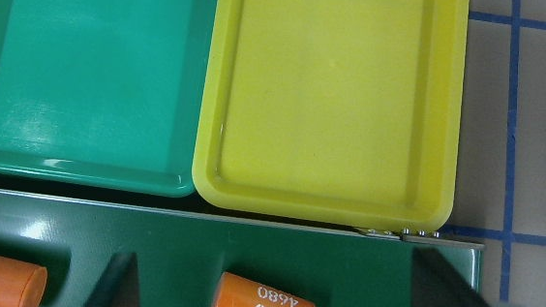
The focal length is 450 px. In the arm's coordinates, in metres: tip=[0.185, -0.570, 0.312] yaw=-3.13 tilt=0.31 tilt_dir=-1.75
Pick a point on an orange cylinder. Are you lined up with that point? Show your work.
Orange cylinder: at (246, 305)
Where the gripper would land: (237, 215)
Error right in the image ≈ 0.004 m
Error up in the image ≈ -0.070 m
Image right, in the arm's axes = (cos(yaw), sin(yaw)) = (cos(-3.13), sin(-3.13)) = (-1.000, -0.012)
Image up, in the arm's axes = (-sin(yaw), cos(yaw)) = (0.012, -1.000)
Move = error right × image right + error up × image up = 0.004 × (-1.000, -0.012) + (-0.070) × (0.012, -1.000) = (-0.005, 0.070) m
Goal = tip + move = (0.185, -0.570) + (-0.005, 0.070) = (0.180, -0.500) m
Length of the move = √((-0.005)² + 0.070²) = 0.070 m
Lined up (within 0.02 m)? 0.070 ≥ 0.02, so no
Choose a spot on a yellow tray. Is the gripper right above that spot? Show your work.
Yellow tray: at (329, 119)
Where the gripper would land: (237, 215)
Error right in the image ≈ 0.102 m
Error up in the image ≈ 0.093 m
Image right, in the arm's axes = (cos(yaw), sin(yaw)) = (cos(-3.13), sin(-3.13)) = (-1.000, -0.012)
Image up, in the arm's axes = (-sin(yaw), cos(yaw)) = (0.012, -1.000)
Move = error right × image right + error up × image up = 0.102 × (-1.000, -0.012) + 0.093 × (0.012, -1.000) = (-0.101, -0.094) m
Goal = tip + move = (0.185, -0.570) + (-0.101, -0.094) = (0.084, -0.664) m
Length of the move = √((-0.101)² + (-0.094)²) = 0.138 m
Lined up (within 0.02 m)? 0.138 ≥ 0.02, so no
